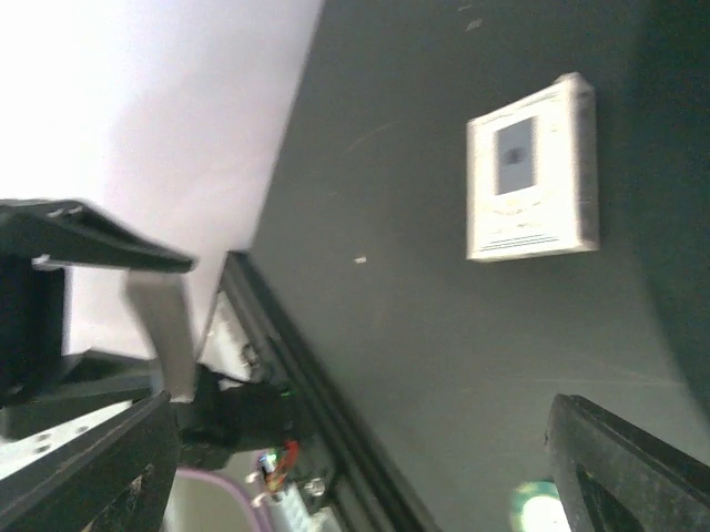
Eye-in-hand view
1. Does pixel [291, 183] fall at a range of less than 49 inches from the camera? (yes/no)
yes
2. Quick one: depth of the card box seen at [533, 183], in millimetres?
231 millimetres
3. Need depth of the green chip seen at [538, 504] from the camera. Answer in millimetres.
197 millimetres
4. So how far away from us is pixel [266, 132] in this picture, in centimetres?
62.1 centimetres
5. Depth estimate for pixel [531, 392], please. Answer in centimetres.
23.8 centimetres
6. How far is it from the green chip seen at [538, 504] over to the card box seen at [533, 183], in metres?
0.158 metres
